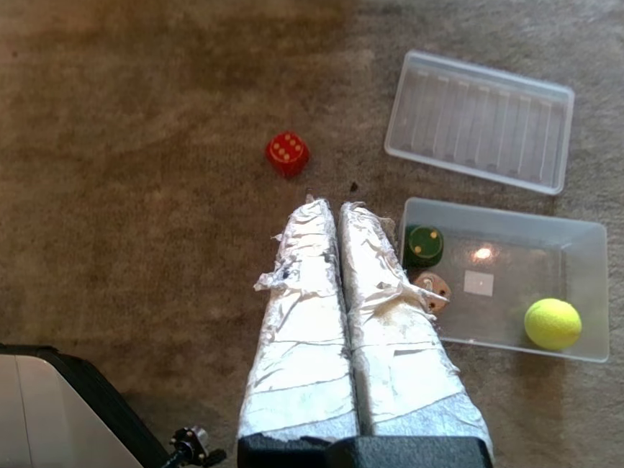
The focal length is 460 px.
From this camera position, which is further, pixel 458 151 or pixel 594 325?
pixel 458 151

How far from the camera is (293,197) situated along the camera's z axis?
0.693 metres

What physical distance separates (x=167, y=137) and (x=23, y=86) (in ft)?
0.840

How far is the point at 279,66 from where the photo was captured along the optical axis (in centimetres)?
75.4

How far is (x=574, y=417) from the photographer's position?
2.061 feet

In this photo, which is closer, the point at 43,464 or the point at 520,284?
the point at 43,464

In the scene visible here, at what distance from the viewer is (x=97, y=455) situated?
0.364 m

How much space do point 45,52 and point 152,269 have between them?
417 millimetres

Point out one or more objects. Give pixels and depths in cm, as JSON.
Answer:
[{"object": "red die", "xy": [288, 153], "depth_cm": 66.5}, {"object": "rug", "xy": [47, 199], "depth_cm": 68.0}, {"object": "beige die", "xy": [435, 286], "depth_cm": 61.4}, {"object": "ribbed lid", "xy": [480, 121], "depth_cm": 73.7}, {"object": "tennis ball", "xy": [553, 322], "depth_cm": 60.4}, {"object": "green die", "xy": [424, 244], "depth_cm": 62.4}]

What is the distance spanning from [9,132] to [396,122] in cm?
60.6

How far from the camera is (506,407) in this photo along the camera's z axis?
2.059 feet

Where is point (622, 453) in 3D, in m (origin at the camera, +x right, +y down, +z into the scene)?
(0.411, 0.292, 0.619)

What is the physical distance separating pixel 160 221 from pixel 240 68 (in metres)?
0.281

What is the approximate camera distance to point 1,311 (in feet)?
2.082

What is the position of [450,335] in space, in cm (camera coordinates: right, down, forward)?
(19.2, 14.2, 64.8)

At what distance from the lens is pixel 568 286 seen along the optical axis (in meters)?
0.672

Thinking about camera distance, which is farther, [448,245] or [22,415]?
[448,245]

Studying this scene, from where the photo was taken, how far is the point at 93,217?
675 mm
